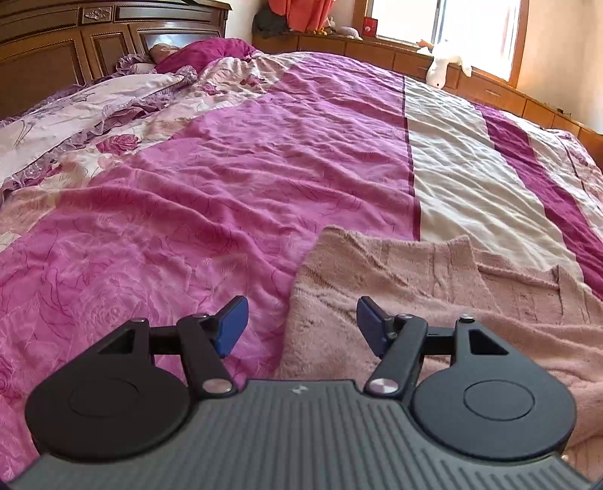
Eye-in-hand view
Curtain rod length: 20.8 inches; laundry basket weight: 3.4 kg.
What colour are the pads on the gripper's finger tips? They are blue.
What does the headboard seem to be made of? The headboard seems to be made of wood.
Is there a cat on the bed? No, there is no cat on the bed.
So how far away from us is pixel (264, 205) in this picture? Approx. 29.8 cm
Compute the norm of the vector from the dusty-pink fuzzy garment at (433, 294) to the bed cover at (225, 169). Approx. 28.1 cm
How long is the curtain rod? 20.8 inches
